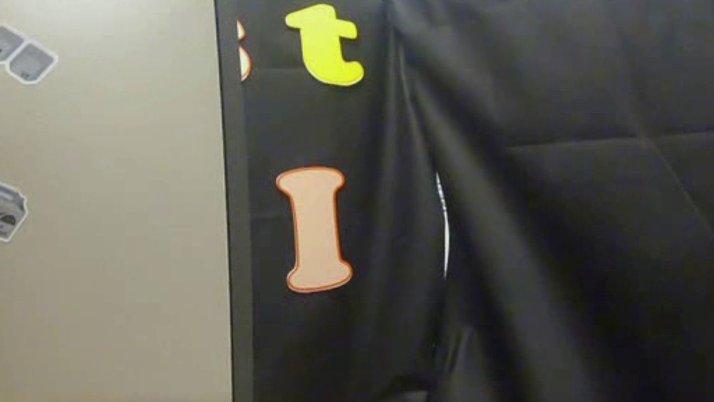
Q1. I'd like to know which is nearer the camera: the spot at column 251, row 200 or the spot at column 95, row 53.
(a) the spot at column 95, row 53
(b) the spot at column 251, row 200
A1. a

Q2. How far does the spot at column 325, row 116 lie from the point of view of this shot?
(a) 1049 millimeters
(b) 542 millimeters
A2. a

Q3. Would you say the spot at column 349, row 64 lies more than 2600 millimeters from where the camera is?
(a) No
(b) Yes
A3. a

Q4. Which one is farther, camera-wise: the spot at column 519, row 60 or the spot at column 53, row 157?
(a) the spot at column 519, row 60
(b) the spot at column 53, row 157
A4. a

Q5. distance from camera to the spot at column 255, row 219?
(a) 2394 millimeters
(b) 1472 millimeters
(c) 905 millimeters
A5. c

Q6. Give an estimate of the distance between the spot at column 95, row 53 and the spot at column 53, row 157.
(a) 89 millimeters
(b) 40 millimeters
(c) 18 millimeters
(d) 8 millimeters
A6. a

